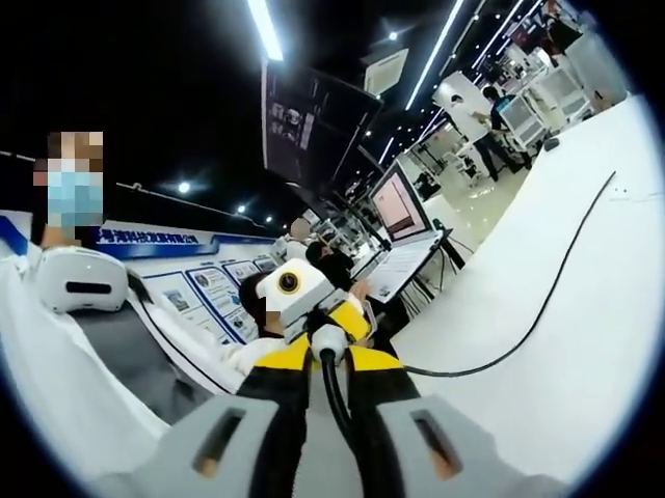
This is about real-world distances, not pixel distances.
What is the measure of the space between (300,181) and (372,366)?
98.4cm

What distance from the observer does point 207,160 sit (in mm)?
2369

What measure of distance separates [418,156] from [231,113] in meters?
4.606

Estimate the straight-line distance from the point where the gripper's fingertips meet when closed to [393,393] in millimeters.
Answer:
63

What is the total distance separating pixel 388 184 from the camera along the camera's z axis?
689 millimetres

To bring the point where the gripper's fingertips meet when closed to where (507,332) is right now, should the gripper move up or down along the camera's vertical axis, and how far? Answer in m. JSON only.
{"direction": "down", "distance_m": 0.087}

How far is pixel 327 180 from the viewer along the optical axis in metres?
0.855

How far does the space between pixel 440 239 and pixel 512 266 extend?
0.219 meters

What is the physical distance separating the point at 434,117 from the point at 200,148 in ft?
18.095

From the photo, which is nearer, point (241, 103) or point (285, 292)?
point (285, 292)

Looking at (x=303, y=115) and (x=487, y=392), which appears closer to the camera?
(x=487, y=392)

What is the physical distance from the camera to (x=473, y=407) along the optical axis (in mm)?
215

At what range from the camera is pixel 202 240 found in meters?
2.698

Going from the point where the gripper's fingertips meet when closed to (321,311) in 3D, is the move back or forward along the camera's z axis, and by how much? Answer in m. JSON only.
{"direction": "forward", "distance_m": 0.107}

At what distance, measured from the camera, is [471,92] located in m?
3.511

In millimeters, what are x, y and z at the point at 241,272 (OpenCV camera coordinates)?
(-1282, 316, 2899)

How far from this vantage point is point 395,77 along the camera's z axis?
8.800 feet

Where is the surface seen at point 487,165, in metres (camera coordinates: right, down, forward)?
(2.556, -1.392, 2.719)

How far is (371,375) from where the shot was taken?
0.258 feet

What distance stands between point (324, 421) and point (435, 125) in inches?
245.52

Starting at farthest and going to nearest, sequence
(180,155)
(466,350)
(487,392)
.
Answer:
(180,155) → (466,350) → (487,392)

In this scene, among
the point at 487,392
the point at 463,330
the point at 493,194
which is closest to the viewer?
the point at 487,392

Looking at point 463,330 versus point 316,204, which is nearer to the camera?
point 463,330

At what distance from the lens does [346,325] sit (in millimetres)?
166

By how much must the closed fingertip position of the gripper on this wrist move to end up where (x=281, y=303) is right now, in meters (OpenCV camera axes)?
(-0.064, 0.001, 0.120)

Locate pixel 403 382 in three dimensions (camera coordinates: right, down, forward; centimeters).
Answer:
(2.8, 5.2, 7.2)

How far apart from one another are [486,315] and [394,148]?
586.1 cm
